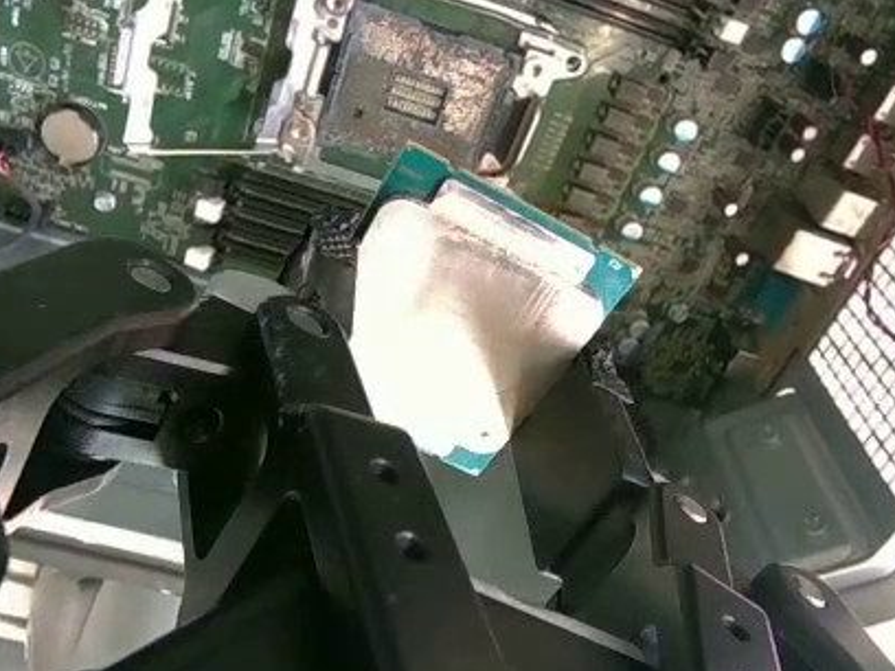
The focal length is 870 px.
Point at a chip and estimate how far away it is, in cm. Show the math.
Location: (470, 305)
Opposite edges: (356, 257), (556, 375)
Span in pixels = sqrt((556 - 356)**2 + (375 - 257)**2) = 232 px
Actual span ~ 4.0 cm
Distance from the camera = focal length * actual span / span in pixels = 870 * 4.0 / 232 = 15.0 cm
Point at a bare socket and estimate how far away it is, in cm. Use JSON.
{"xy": [404, 69], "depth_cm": 29.4}
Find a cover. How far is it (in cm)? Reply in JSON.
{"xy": [143, 62], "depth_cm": 25.0}
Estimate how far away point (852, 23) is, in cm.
28.4
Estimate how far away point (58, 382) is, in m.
0.09
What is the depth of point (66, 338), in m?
0.09
